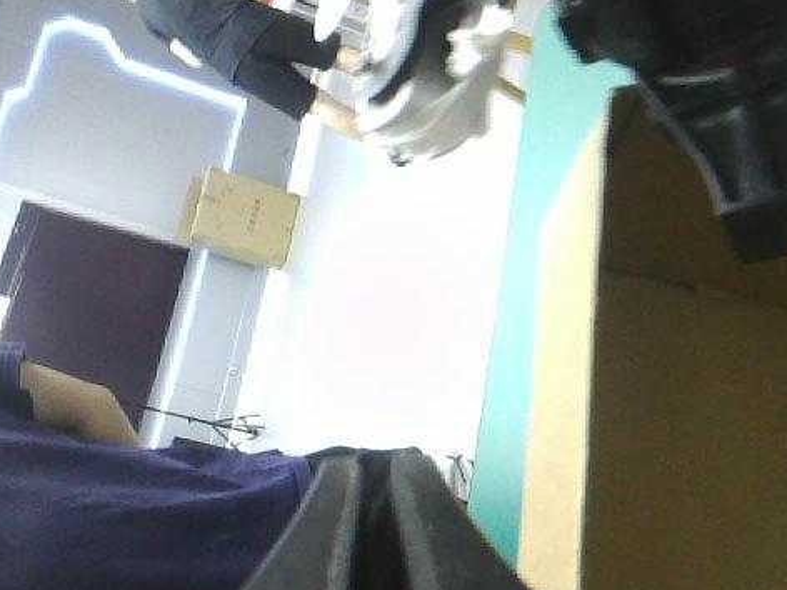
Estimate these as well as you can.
### Check whether the width of the box at (242,217) is under 0.4 m. (Y/N)
N

### camera to the box at (242,217) distance pls
(Unit: m) Just the number.
5.33

